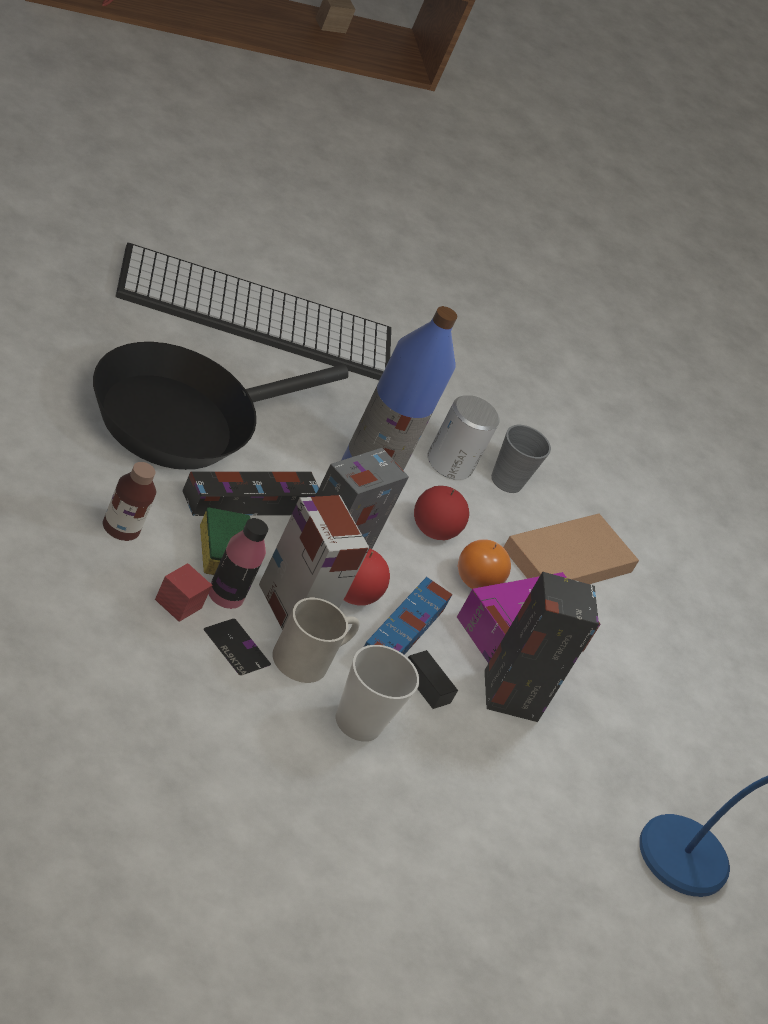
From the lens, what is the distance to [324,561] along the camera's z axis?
276.9 centimetres

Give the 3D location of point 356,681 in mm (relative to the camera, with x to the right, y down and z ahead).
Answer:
(-34, 212, 2714)

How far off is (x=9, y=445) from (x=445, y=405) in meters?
0.737

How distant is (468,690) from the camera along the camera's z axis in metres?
2.917

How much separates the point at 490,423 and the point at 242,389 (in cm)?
36.5

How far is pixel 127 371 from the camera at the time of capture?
311.5cm

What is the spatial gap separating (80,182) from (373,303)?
19.69 inches

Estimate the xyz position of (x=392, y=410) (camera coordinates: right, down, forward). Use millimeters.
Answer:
(12, -142, 3036)

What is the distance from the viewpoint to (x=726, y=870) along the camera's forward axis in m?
2.824

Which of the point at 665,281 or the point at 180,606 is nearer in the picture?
the point at 180,606

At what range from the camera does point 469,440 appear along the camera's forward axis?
124.98 inches

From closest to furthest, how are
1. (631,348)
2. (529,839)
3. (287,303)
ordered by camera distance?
(529,839), (287,303), (631,348)

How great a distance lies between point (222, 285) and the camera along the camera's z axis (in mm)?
3337

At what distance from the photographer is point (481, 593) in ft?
9.760

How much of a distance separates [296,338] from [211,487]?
0.431 m

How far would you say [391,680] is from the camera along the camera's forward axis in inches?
109.74

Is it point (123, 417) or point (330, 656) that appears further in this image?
point (123, 417)
